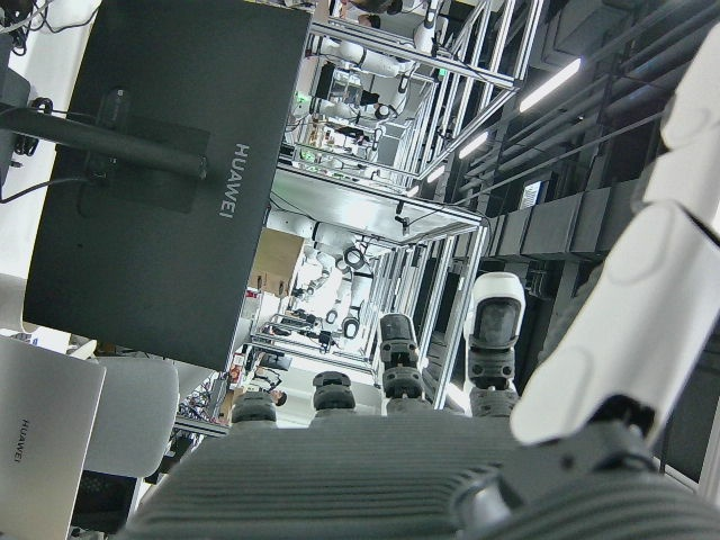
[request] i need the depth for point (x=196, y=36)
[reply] about 73.1cm
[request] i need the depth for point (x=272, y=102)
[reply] about 72.2cm
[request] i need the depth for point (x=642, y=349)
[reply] about 8.8cm
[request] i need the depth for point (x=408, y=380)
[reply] about 19.9cm
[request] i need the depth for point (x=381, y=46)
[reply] about 203.4cm
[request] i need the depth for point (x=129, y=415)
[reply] about 170.1cm
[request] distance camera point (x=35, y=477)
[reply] about 81.6cm
